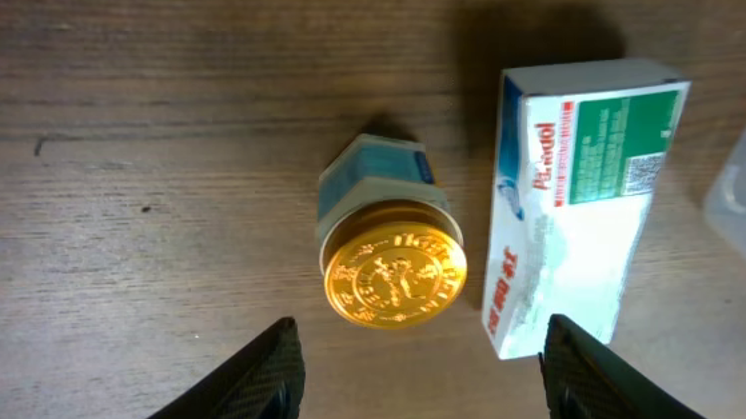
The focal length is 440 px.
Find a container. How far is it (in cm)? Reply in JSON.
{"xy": [389, 232], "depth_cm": 10.9}
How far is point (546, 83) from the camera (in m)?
0.128
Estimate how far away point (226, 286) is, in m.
0.174
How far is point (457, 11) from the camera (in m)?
0.134
